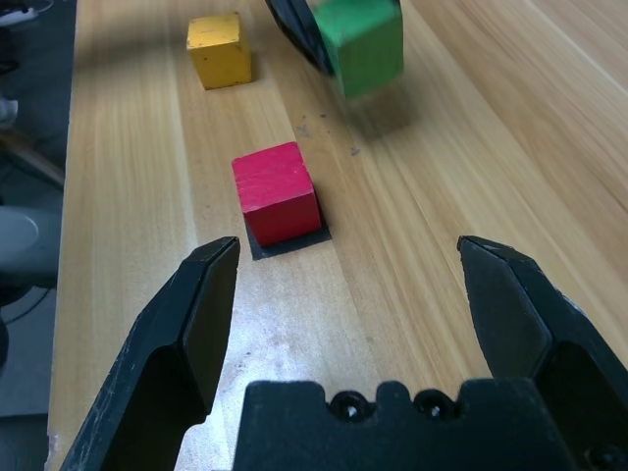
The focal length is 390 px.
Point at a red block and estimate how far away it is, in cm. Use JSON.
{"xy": [273, 182], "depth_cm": 21.0}
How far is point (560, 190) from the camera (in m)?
0.228
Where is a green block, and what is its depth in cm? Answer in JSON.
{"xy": [360, 29], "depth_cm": 19.9}
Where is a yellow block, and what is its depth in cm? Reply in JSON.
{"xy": [219, 49], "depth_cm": 28.5}
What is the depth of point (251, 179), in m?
0.212
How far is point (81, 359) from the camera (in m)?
0.201
